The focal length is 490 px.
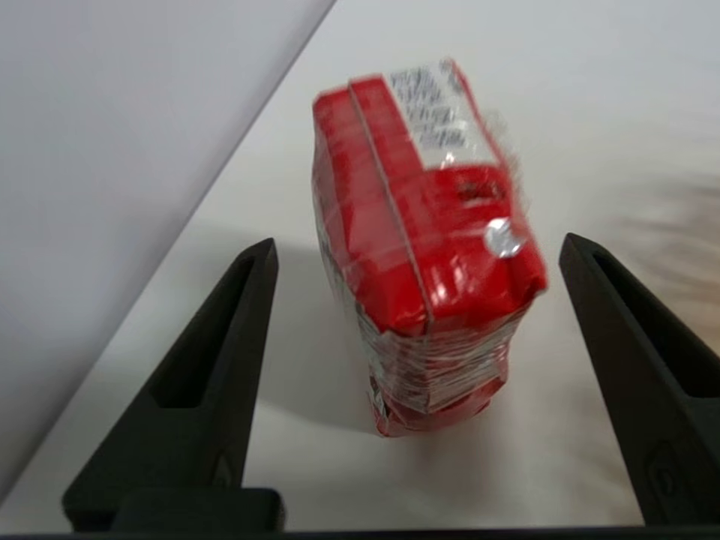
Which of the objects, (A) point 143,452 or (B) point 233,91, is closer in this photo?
(A) point 143,452

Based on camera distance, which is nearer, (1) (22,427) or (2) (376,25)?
(1) (22,427)

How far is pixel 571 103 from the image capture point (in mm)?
202

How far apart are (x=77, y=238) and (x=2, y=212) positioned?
2.6cm

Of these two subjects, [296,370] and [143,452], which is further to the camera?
[296,370]

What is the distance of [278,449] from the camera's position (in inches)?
5.97

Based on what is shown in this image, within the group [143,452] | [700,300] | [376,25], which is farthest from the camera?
[376,25]

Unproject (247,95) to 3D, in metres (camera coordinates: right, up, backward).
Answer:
(-0.049, 0.077, -0.217)

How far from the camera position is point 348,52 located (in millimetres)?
236

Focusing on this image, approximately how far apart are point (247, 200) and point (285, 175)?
0.061 feet

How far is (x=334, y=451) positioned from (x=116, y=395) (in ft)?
0.256

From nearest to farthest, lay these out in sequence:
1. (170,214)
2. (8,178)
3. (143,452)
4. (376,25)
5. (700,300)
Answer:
(143,452), (8,178), (700,300), (170,214), (376,25)

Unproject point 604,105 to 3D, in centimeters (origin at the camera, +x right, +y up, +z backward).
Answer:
(10.3, 7.0, -19.9)

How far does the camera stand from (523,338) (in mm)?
157

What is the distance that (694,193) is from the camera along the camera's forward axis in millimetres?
173

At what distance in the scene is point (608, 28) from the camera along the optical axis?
221 mm

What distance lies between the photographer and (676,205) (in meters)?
0.172

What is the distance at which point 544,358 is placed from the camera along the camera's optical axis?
15.3 cm

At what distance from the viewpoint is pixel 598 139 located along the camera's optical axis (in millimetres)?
191

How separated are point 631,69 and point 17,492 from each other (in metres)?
0.282

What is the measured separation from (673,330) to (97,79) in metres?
0.162

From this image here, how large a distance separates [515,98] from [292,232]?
0.113 metres

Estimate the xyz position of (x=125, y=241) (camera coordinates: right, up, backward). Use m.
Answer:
(-0.083, 0.010, -0.176)
